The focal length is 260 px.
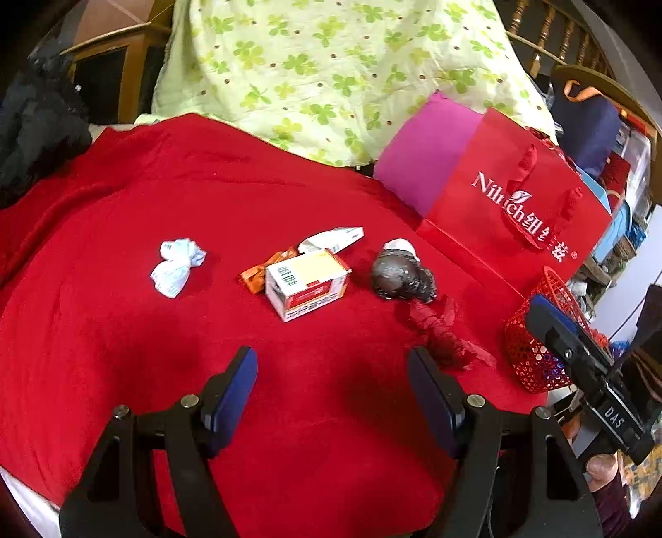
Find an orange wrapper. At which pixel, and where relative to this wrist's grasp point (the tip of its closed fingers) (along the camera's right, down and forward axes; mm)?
(254, 278), offset (-88, -42, 154)

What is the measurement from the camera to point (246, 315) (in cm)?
26.6

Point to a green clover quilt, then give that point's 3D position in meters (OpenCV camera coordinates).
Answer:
[331,75], at (0.003, -0.802, 0.728)

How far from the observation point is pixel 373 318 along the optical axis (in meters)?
0.316

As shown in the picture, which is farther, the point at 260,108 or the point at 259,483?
the point at 260,108

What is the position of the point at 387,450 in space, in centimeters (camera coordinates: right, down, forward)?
(5.4, 15.9, 20.2)

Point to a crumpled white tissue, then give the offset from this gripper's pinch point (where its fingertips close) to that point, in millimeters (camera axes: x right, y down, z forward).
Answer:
(176, 265), offset (-179, -57, 125)

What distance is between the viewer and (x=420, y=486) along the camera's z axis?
0.589 feet

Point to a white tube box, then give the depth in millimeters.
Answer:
[331,239], 359 millimeters

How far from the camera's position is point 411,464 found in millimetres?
195

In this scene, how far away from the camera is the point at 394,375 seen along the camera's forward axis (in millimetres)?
264

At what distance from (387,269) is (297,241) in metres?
0.149

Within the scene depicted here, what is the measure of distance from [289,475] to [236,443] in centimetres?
5.2

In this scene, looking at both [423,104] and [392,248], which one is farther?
[423,104]

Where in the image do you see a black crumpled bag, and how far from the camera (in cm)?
[404, 275], 31.3 cm

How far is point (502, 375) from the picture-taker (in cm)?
31.9

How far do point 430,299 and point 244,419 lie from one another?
29.0cm

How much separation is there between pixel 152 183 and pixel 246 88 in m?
0.524

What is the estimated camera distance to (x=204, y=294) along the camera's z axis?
0.875ft

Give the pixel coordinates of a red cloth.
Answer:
(124, 232)

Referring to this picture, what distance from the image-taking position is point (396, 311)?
336mm

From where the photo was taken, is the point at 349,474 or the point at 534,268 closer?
the point at 349,474

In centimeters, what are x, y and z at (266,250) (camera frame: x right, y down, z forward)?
(-9.1, -4.8, 34.9)
